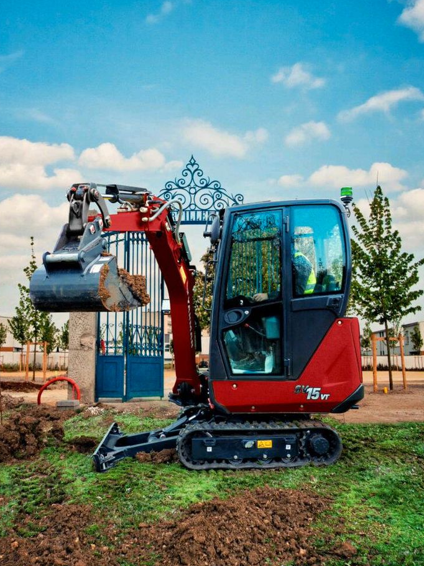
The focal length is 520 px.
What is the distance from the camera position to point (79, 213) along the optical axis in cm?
488

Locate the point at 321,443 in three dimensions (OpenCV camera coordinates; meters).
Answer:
(1.19, 1.73, 5.63)

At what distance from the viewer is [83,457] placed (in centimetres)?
613

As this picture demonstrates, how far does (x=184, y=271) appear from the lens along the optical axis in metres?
6.81

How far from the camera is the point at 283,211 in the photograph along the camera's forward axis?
5907 millimetres

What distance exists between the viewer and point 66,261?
4660mm

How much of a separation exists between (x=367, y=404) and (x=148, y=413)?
16.0 feet

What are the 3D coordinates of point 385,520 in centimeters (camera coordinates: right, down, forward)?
(141, 193, 423)

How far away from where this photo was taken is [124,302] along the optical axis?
5.26 meters

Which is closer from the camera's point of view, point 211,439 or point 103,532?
point 103,532

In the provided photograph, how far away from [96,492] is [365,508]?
95.9 inches

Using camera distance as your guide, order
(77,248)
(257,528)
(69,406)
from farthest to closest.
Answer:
(69,406) > (77,248) > (257,528)

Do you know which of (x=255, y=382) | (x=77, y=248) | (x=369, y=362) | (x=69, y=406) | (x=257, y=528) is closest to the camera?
(x=257, y=528)

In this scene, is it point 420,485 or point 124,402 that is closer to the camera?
point 420,485

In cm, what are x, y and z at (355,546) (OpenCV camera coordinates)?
(105, 191, 379)

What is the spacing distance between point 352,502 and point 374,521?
1.28 ft

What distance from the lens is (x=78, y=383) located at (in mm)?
11471

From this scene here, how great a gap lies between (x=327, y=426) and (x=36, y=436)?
364 cm

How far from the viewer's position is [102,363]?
11698 millimetres

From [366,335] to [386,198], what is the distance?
27.1m

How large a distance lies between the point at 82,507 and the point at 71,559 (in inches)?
34.3

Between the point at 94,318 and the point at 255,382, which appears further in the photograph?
the point at 94,318

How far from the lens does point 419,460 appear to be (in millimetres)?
5892
